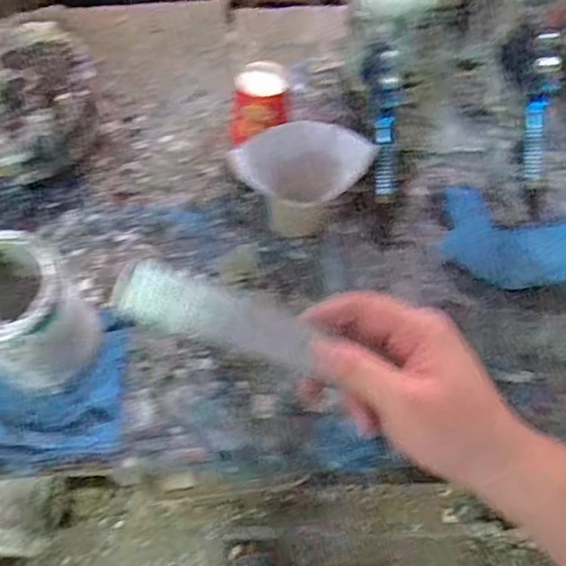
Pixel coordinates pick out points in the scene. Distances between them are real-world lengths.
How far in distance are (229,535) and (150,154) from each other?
0.980 m

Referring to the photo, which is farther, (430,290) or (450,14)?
(450,14)

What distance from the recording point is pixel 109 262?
25.72 inches

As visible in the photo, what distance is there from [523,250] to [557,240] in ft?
0.113

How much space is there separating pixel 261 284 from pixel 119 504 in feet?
3.280

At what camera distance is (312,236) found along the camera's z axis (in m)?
0.665

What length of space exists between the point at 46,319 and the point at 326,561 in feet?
3.700

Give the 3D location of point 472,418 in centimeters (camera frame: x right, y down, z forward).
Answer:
(10.4, 7.5, 31.6)

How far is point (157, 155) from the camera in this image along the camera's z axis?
72.5cm

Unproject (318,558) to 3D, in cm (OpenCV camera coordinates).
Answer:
(8.5, 65.8, 137.0)

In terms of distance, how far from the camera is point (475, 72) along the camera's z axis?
73.2 centimetres

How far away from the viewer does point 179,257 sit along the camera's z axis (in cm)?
65.3

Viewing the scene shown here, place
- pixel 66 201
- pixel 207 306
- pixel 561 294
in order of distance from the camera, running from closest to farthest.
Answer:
pixel 207 306, pixel 561 294, pixel 66 201

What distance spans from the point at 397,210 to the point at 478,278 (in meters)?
0.122

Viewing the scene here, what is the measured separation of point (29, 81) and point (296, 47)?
0.348m

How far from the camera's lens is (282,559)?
1.350m

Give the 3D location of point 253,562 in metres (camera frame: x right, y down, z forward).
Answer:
(-0.067, 0.648, 1.332)

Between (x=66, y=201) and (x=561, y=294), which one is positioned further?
(x=66, y=201)

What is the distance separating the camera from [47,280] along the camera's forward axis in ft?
1.643

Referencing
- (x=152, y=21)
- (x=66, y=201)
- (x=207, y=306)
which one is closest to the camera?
(x=207, y=306)

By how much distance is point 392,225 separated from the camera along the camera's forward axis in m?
0.660

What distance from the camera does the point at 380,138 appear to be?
62.0 centimetres
